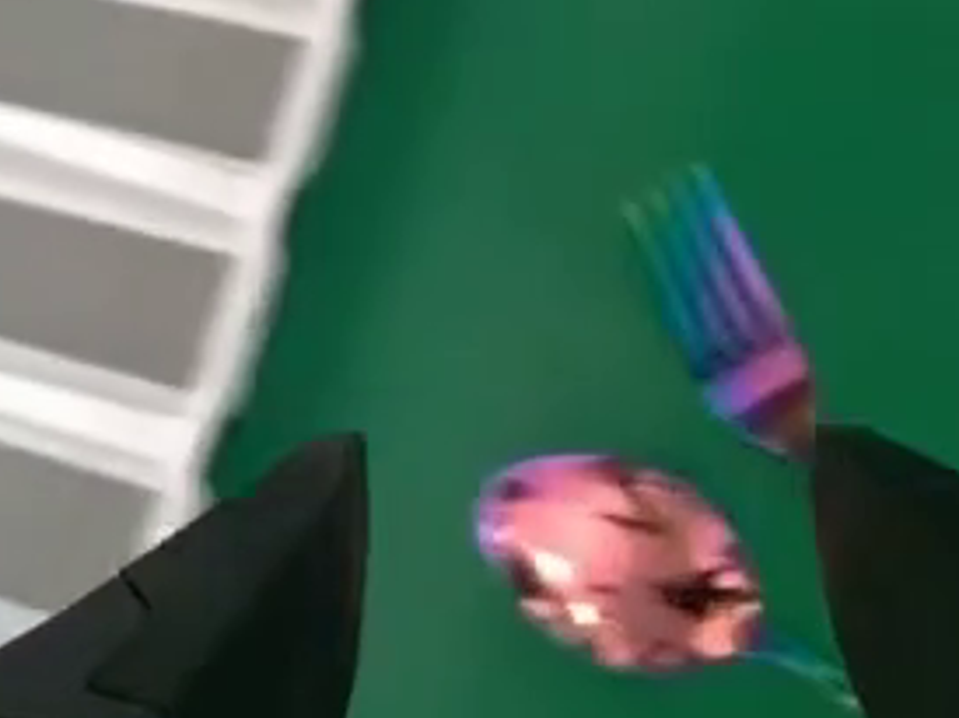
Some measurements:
What is the Euclidean distance between the fork @ [719, 306] and the pink spoon @ [621, 562]? Measure in mm. Use a full sentence.
=> The segment joining the fork @ [719, 306] and the pink spoon @ [621, 562] has a length of 68 mm.
Quick check: width of the fork @ [719, 306]? Measure in mm. Use a full sentence.
=> Side to side, the width of the fork @ [719, 306] is about 27 mm.
Tell me the actual length of the fork @ [719, 306]. Measure in mm. Use a full sentence.
=> Judging from the image, the fork @ [719, 306] is about 70 mm long.
